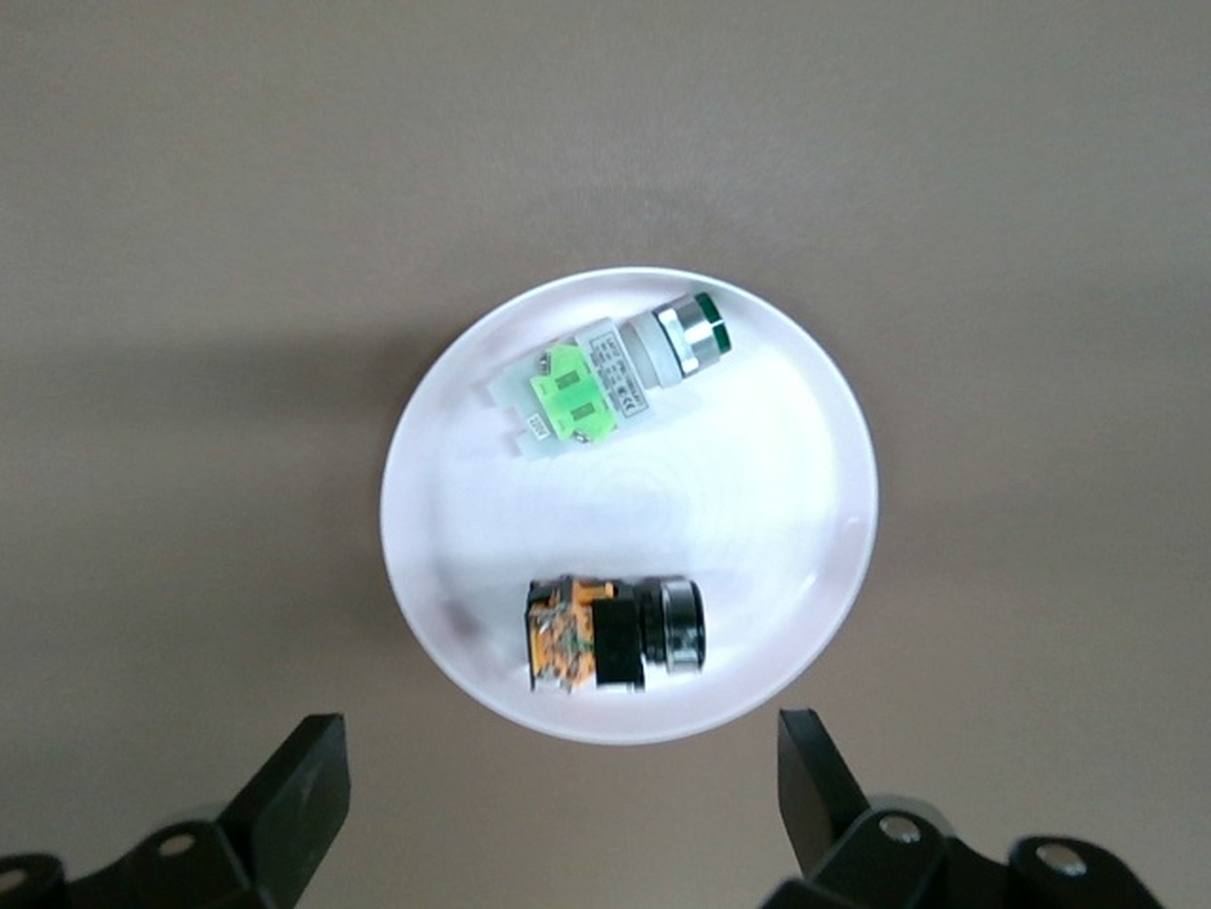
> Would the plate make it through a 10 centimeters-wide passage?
no
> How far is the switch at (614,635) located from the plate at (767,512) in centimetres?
7.9
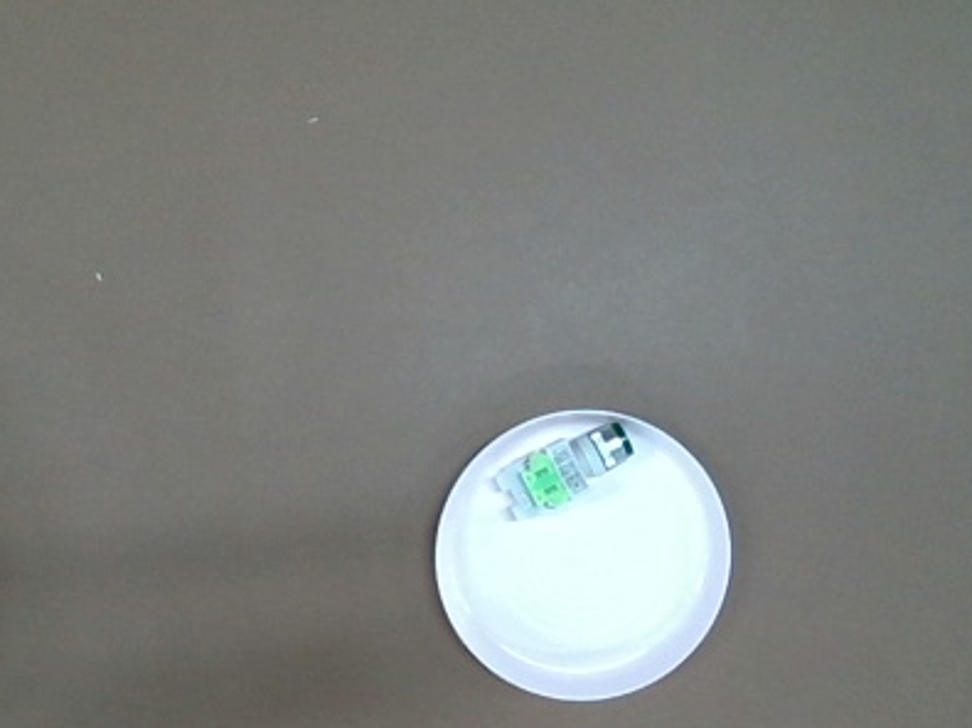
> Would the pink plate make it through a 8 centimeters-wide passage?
no
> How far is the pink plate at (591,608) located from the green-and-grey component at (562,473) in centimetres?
9.7
